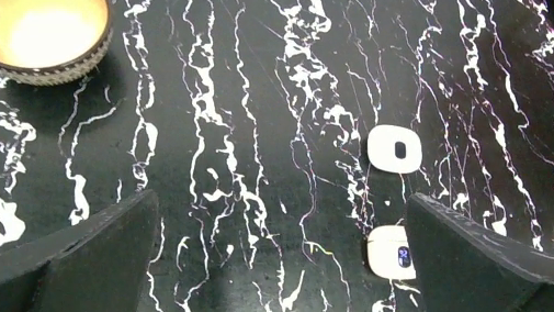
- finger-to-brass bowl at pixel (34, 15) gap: 32.9 cm
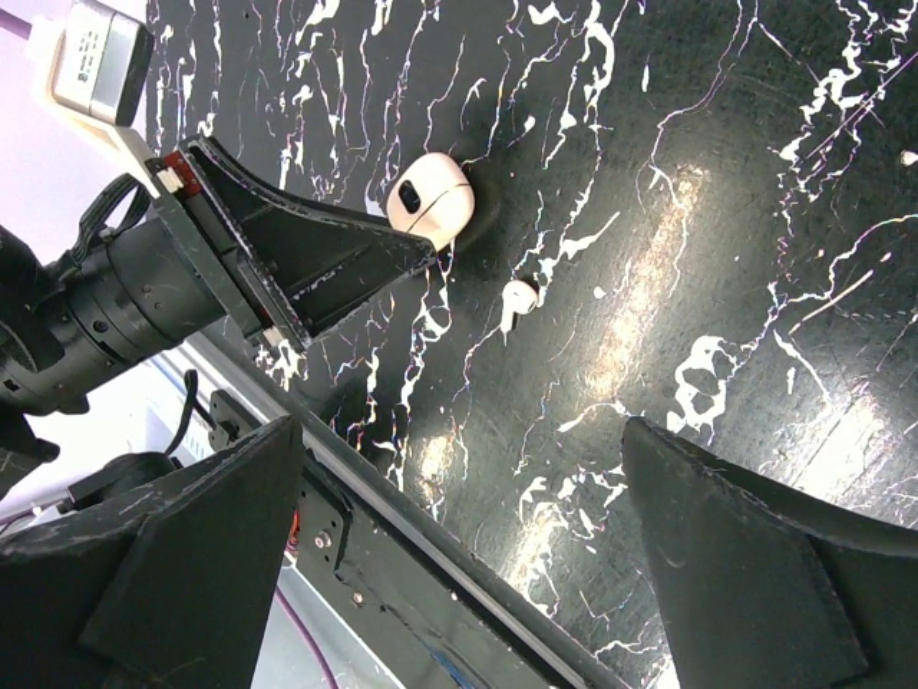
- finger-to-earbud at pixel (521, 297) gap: 15.3 cm
